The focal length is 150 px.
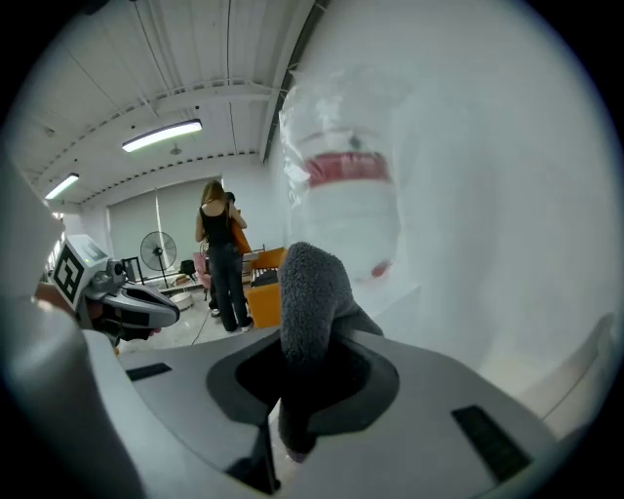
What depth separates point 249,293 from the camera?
3.966ft

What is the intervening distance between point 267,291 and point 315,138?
1.229 m

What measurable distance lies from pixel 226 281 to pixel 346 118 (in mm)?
1689

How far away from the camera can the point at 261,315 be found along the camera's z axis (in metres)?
1.241

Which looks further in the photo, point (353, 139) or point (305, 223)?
point (305, 223)

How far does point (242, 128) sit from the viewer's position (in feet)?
6.394

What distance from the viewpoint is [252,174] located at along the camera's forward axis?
9.889 feet

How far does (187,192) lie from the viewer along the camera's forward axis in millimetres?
2681

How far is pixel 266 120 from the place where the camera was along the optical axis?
67.44 inches

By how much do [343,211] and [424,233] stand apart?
0.372m

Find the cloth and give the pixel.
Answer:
(310, 291)

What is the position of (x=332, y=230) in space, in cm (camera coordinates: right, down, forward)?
(4.0, -3.6, 27.2)

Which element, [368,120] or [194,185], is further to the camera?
[194,185]

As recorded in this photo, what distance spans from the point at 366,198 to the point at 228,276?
160.3 cm

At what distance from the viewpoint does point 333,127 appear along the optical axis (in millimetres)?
215

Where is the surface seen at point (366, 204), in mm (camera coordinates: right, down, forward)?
(96, -80, 244)

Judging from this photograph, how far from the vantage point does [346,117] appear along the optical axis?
20.6 cm

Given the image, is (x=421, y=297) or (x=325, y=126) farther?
(x=421, y=297)
